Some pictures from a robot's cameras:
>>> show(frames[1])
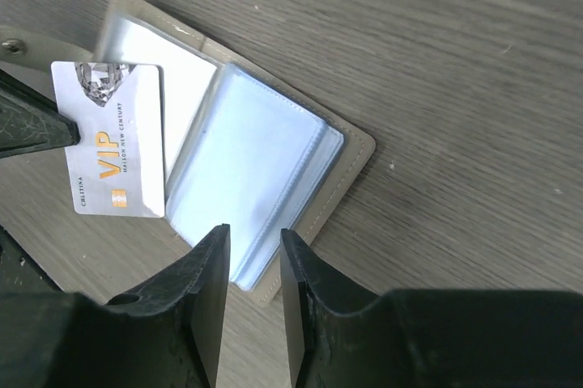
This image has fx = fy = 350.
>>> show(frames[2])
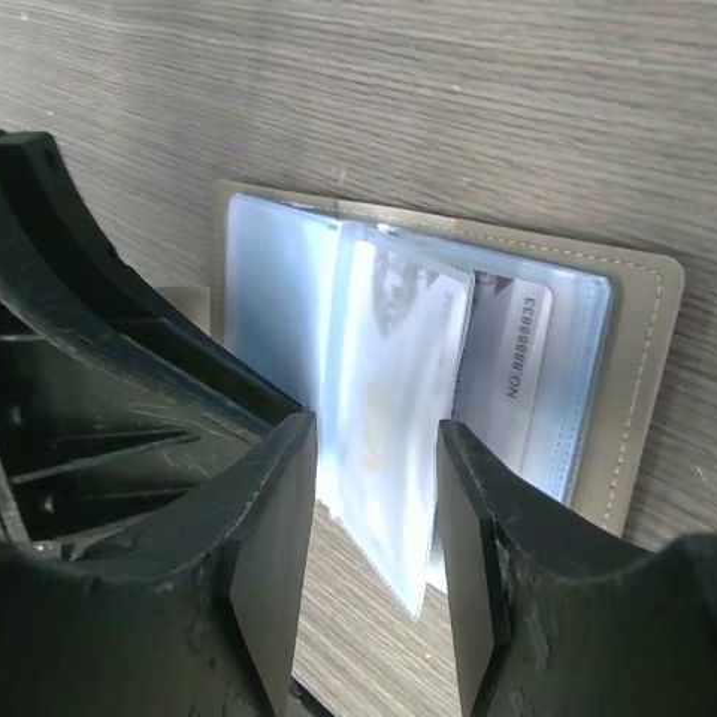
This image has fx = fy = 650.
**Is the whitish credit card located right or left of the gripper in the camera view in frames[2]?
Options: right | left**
right

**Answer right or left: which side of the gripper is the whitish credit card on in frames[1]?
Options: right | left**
left

